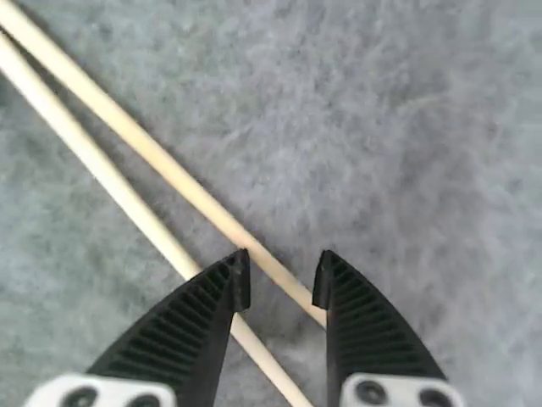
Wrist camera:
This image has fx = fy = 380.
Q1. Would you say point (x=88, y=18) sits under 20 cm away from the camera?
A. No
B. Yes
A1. B. Yes

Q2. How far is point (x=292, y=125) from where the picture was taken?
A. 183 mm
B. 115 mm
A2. B. 115 mm

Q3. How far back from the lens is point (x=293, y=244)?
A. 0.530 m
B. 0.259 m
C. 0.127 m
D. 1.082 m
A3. C. 0.127 m

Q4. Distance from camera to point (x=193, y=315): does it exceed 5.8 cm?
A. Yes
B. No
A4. A. Yes

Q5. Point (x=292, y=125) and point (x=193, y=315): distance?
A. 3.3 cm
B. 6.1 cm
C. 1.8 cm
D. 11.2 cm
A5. B. 6.1 cm

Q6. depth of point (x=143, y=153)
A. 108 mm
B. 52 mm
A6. A. 108 mm

